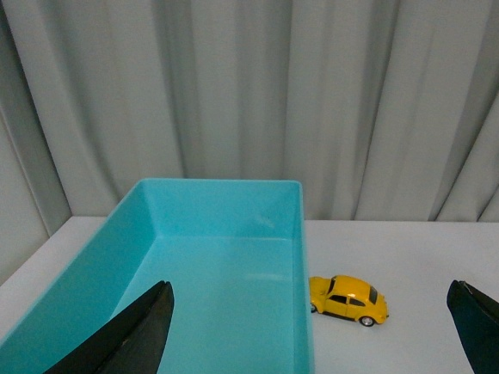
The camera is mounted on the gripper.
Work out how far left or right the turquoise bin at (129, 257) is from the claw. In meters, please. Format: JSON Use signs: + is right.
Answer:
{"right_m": -0.204}
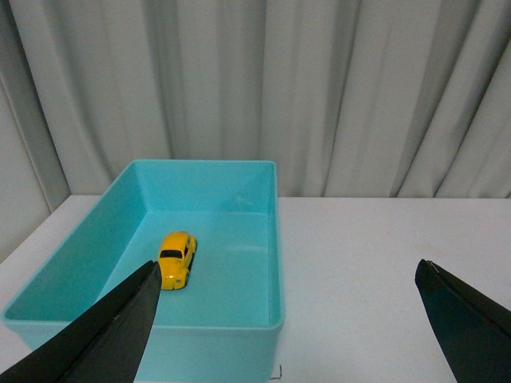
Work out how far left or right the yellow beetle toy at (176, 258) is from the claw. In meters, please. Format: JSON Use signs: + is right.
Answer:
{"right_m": -0.108}
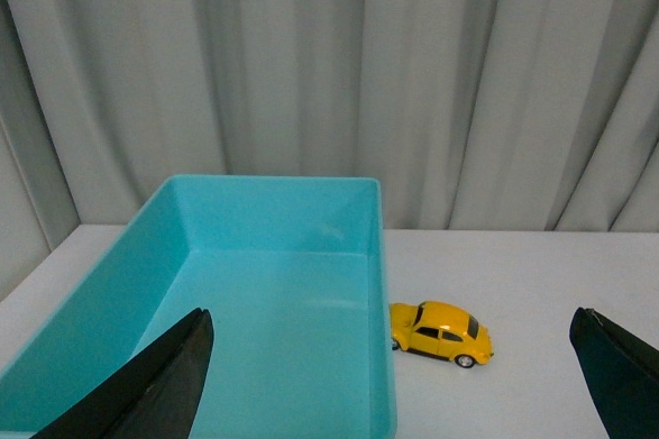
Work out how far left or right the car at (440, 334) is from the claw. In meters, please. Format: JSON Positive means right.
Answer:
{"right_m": 0.076}
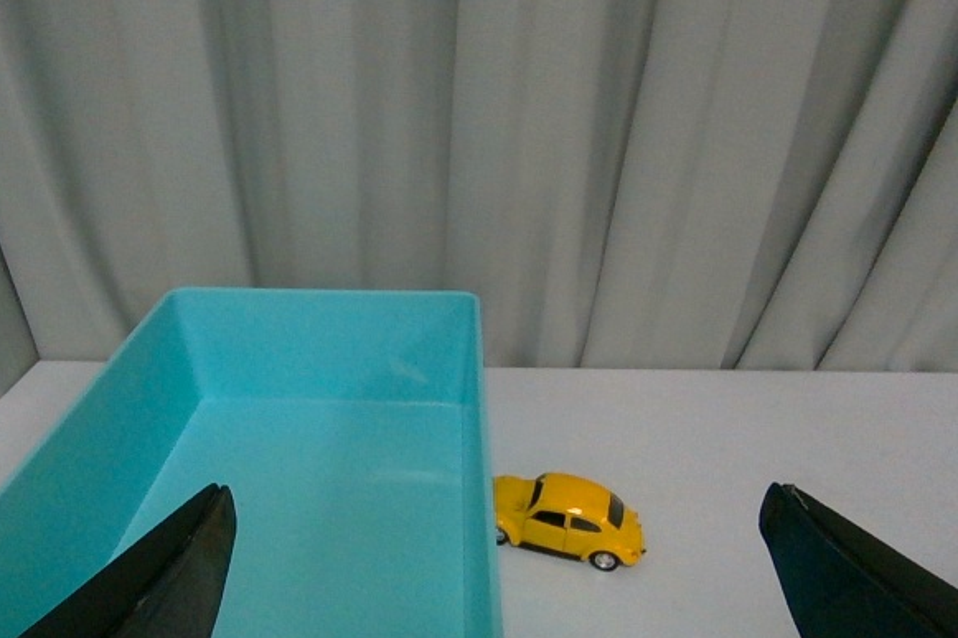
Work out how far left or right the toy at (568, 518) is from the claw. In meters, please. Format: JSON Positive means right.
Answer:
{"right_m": 0.075}
